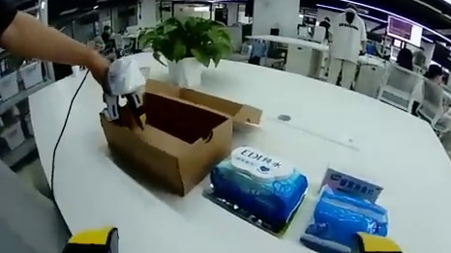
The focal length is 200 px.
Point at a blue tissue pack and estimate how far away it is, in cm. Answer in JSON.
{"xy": [252, 180], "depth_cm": 30.1}
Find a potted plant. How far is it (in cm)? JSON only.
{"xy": [192, 42], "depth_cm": 70.4}
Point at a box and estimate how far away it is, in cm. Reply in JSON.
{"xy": [185, 136], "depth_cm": 49.0}
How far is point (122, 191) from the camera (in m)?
0.335
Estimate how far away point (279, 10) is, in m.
4.585
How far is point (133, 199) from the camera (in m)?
0.324
